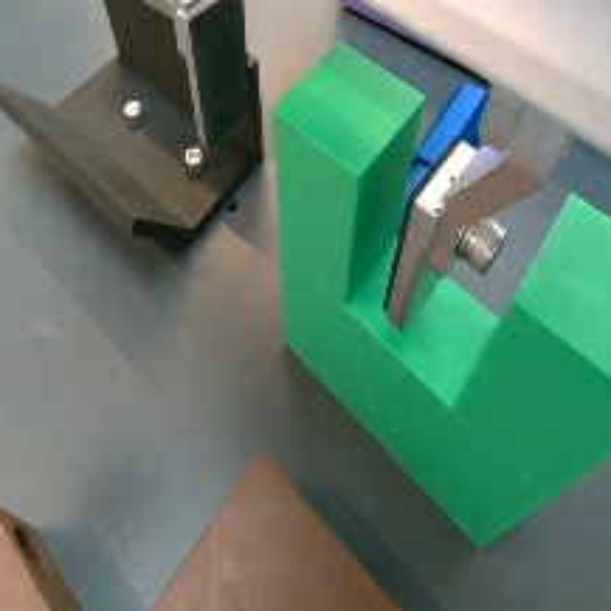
the surface at (x=485, y=46) distance from viewpoint: 6.8 centimetres
deeper object, the surface at (x=465, y=218) vs the surface at (x=488, y=598): the surface at (x=488, y=598)
depth of the surface at (x=412, y=4): 7.4 centimetres
greater camera distance (the surface at (x=553, y=280), the surface at (x=18, y=201)): the surface at (x=18, y=201)
depth reading for the surface at (x=23, y=4): 31.4 centimetres
